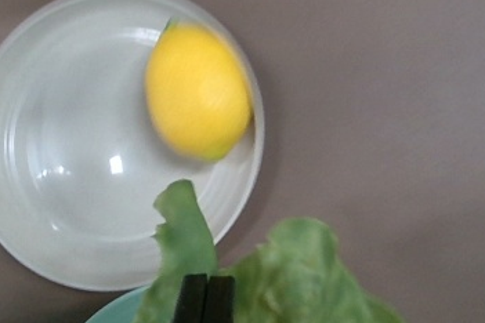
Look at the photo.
Q1. Does the lemon have a width above 0.03 meters?
A1. Yep.

Q2. hey, quick one: if someone slid the crinkled lettuce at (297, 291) over to the cream plate at (69, 163), would it be getting closer to the camera or farther from it?
A2. Farther.

Q3. Would a person carrying the lemon over to the cream plate at (69, 163) have to move it toward the right or the left side of the photo?
A3. Left.

Q4. To put the cream plate at (69, 163) where the crinkled lettuce is, should it go right or left in the photo?
A4. Right.

Q5. Up or down: where is the crinkled lettuce in the image relative to the lemon?
A5. Down.

Q6. Which way, closer to the camera or farther from it, must the crinkled lettuce be carried to arrive at the lemon?
A6. Farther.

Q7. The crinkled lettuce is the goal: which vertical direction on screen gets the cream plate at (69, 163) there?
A7. Down.

